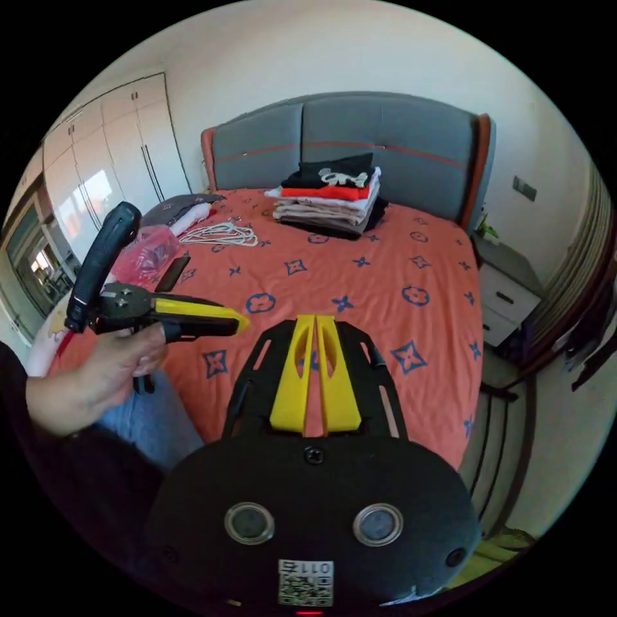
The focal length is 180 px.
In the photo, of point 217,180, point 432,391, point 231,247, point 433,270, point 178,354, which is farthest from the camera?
point 217,180

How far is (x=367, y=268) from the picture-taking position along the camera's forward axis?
1.609ft

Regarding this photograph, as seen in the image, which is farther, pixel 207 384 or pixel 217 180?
pixel 217 180

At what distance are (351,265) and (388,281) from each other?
11.4 centimetres

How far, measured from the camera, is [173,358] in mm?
339

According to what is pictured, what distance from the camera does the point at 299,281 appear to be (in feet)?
1.560

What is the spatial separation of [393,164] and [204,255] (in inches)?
39.01

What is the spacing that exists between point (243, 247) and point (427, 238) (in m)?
0.710

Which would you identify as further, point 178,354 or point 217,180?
point 217,180

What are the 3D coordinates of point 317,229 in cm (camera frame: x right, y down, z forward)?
(2.6, -32.1, 64.4)

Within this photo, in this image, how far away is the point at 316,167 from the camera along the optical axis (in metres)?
0.555

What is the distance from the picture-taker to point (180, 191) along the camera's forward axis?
67.03 inches

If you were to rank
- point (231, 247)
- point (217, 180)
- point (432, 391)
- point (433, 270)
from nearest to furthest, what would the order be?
point (432, 391)
point (433, 270)
point (231, 247)
point (217, 180)

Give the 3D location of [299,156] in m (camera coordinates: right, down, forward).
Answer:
(-0.065, -0.978, 0.868)

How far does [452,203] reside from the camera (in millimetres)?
636

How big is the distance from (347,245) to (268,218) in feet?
1.355

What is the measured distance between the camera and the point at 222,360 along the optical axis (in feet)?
1.116

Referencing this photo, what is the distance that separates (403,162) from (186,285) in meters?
1.102

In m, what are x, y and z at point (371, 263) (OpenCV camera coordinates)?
(0.182, -0.149, 0.503)

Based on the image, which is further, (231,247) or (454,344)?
(231,247)

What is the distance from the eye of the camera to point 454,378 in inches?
10.83

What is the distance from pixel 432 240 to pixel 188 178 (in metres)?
2.844

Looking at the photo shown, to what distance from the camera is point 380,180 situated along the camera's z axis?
0.761 meters
